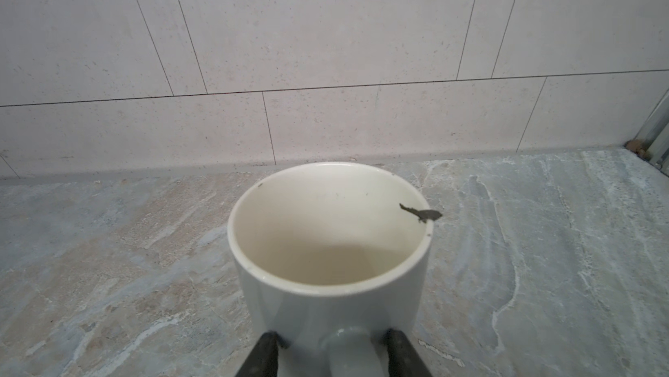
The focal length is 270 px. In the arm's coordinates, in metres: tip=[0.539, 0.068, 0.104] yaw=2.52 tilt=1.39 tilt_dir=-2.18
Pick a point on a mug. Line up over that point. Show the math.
Mug: at (326, 291)
Where the gripper would land: (328, 349)
Error right in the image ≈ 0.001 m
Error up in the image ≈ 0.002 m
Image right, in the arm's axes = (cos(yaw), sin(yaw)) = (cos(2.52), sin(2.52)) = (-0.813, 0.582)
Image up, in the arm's axes = (-sin(yaw), cos(yaw)) = (-0.582, -0.813)
Move = error right * image right + error up * image up = 0.001 * (-0.813, 0.582) + 0.002 * (-0.582, -0.813) = (-0.002, -0.001) m
Target = tip + move = (0.539, 0.068) + (-0.002, -0.001) = (0.537, 0.067) m
Length of the move = sqrt((-0.002)^2 + (-0.001)^2) = 0.002 m
Lined up before the move (within 0.02 m)? 0.002 < 0.02, so yes
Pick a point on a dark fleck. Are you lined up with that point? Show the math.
Dark fleck: at (420, 215)
Where the gripper would land: (328, 349)
Error right in the image ≈ 0.038 m
Error up in the image ≈ 0.037 m
Image right, in the arm's axes = (cos(yaw), sin(yaw)) = (cos(2.52), sin(2.52)) = (-0.813, 0.582)
Image up, in the arm's axes = (-sin(yaw), cos(yaw)) = (-0.582, -0.813)
Move = error right * image right + error up * image up = 0.038 * (-0.813, 0.582) + 0.037 * (-0.582, -0.813) = (-0.052, -0.008) m
Target = tip + move = (0.539, 0.068) + (-0.052, -0.008) = (0.487, 0.060) m
Length of the move = sqrt((-0.052)^2 + (-0.008)^2) = 0.053 m
Lined up (within 0.02 m)? 0.053 >= 0.02, so no
